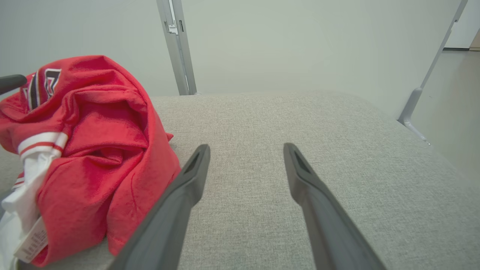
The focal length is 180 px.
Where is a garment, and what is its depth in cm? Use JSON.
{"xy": [97, 150], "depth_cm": 16.1}
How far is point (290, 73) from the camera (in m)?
0.732
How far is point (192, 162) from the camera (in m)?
0.093
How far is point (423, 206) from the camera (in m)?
0.192
